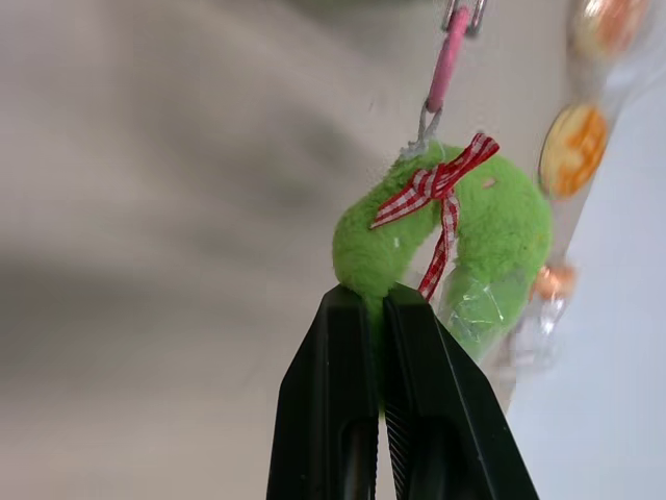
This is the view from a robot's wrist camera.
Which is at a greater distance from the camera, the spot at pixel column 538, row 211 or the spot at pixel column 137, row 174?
The spot at pixel column 137, row 174.

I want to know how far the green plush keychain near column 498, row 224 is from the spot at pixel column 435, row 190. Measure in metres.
0.025m.

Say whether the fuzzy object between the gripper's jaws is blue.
No, the fuzzy object between the jaws is green.

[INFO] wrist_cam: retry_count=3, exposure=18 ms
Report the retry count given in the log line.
The retry count is 3.

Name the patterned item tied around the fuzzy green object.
A red and white checked ribbon

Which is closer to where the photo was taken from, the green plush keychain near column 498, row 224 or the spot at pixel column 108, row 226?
The green plush keychain near column 498, row 224.

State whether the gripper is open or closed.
Closed on a fuzzy object

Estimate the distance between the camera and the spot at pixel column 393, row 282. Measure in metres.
0.087m.

